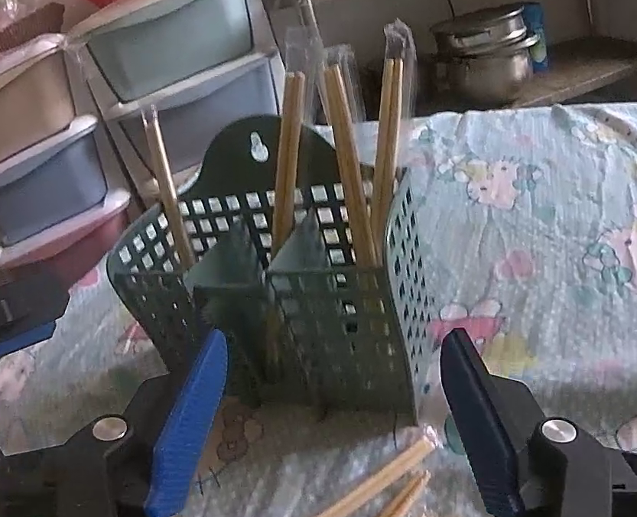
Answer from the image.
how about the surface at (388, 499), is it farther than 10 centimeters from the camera yes
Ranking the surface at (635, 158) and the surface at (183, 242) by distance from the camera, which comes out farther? the surface at (635, 158)
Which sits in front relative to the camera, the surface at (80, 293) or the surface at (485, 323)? the surface at (485, 323)
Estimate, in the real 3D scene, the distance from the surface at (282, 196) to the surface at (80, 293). 33.3 centimeters
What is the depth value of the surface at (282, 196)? 25.8 centimeters
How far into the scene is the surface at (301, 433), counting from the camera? 26.3 centimeters
